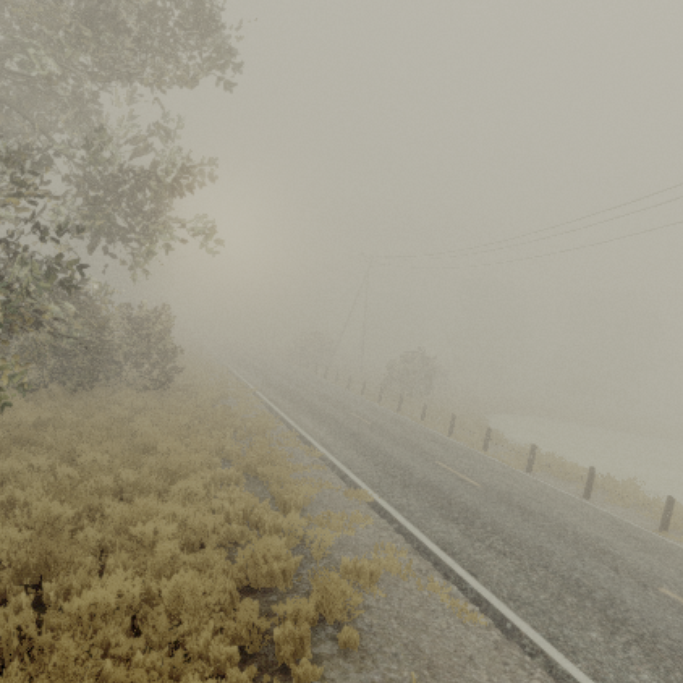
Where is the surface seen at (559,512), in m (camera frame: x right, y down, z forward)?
(5.32, 4.27, 13.17)

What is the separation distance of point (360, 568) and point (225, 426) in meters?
8.19

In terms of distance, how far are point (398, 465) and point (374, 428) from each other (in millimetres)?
5430

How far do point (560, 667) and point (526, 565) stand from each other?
9.51 feet

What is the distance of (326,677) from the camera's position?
5.38 metres

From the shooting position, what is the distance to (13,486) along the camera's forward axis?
8.11 m

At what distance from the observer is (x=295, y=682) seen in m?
5.20

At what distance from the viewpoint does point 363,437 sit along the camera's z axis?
58.6 feet

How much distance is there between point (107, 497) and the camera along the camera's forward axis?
8.35 m

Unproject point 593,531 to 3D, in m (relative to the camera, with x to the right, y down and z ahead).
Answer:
(5.61, 4.33, 12.05)

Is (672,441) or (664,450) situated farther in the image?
(672,441)

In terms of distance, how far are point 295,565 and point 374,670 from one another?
2.14 meters

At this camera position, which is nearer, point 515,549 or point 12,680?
point 12,680

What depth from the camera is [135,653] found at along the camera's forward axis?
4.96 meters

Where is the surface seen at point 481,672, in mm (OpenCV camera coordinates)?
(1626, 3918, 6099)

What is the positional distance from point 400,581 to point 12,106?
1328cm

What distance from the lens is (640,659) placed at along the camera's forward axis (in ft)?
22.3

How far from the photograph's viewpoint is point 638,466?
28790mm

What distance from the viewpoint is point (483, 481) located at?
14811 millimetres

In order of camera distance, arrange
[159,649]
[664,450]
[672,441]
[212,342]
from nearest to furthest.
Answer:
[159,649]
[664,450]
[672,441]
[212,342]

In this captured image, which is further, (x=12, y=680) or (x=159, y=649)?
(x=159, y=649)

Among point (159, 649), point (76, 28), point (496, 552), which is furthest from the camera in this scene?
point (76, 28)
